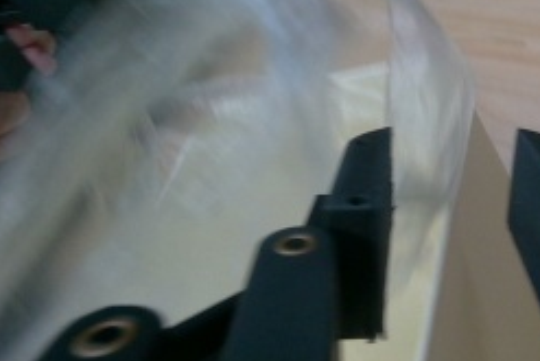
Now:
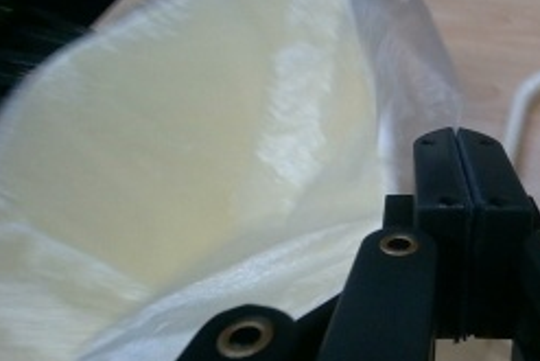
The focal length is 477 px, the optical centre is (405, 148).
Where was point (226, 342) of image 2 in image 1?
on the gripper
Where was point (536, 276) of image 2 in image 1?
on the gripper
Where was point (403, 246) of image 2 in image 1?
on the gripper
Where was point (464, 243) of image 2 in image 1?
on the gripper
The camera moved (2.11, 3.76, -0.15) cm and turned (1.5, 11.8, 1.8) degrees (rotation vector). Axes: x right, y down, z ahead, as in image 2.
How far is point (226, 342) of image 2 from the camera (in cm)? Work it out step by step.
Same point in image 1: it moves with the camera, so can't triangulate
Depth by eye ≈ 5.7 cm
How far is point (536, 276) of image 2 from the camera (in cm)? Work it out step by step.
Same point in image 1: it moves with the camera, so can't triangulate
Depth by eye ≈ 7.0 cm
